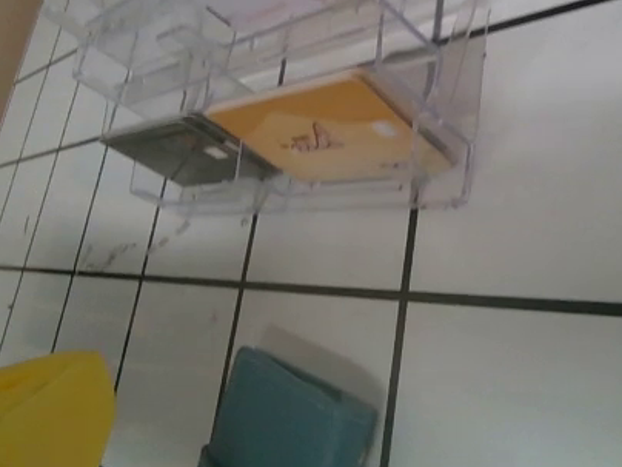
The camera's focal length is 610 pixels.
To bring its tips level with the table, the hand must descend 9 centimeters.
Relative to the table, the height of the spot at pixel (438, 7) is 0 centimeters.
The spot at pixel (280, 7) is 5 centimeters above the table.
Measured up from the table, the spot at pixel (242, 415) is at 2 centimeters.
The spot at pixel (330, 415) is 2 centimeters above the table.
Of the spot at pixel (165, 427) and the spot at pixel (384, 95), the spot at pixel (165, 427) is lower.
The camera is 17 centimeters above the table.
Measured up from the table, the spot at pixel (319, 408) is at 2 centimeters.
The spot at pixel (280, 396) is 2 centimeters above the table.
